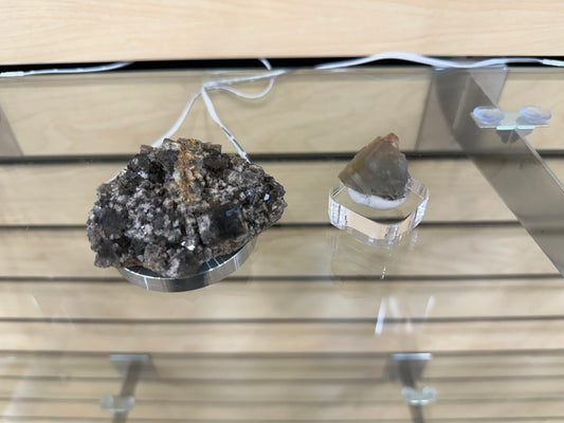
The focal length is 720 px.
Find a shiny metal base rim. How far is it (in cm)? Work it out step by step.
Pixel: (192, 279)
Endpoints: (128, 281), (252, 251)
Span in the image = sqrt((252 - 128)**2 + (281 - 251)**2) = 128 px
Physical span ~ 6.8 cm
Distance from the camera = focal length * physical span / span in the image = 720 * 6.8 / 128 = 38.2 cm
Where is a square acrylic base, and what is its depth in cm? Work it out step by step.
Pixel: (377, 218)
Endpoints: (329, 217), (423, 214)
Span in the image = sqrt((423 - 329)**2 + (217 - 214)**2) = 94 px
Physical span ~ 5.2 cm
Distance from the camera = focal length * physical span / span in the image = 720 * 5.2 / 94 = 39.8 cm
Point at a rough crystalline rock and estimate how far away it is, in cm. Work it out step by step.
Pixel: (180, 208)
Endpoints: (87, 230), (279, 185)
Span in the image = sqrt((279 - 87)**2 + (230 - 185)**2) = 197 px
Physical span ~ 10.0 cm
Distance from the camera = focal length * physical span / span in the image = 720 * 10.0 / 197 = 36.5 cm
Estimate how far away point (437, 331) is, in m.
0.377
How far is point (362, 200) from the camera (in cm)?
39.8
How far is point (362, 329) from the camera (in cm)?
37.8
